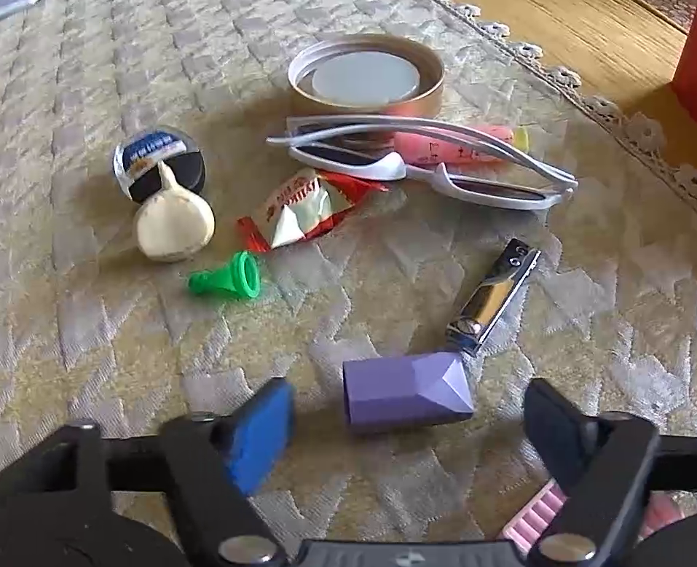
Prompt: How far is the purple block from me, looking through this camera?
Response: Close to 15.1 centimetres.

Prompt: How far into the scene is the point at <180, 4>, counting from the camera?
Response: Close to 38.5 centimetres.

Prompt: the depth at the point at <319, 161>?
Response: About 20.8 centimetres from the camera.

